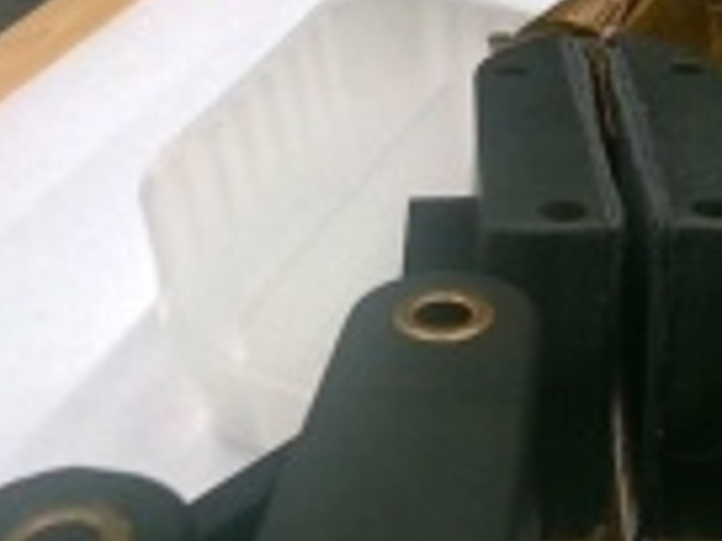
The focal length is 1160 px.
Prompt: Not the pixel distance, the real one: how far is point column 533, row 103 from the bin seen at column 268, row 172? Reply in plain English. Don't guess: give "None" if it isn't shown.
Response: The vector from point column 533, row 103 to the bin seen at column 268, row 172 has a length of 0.275m.

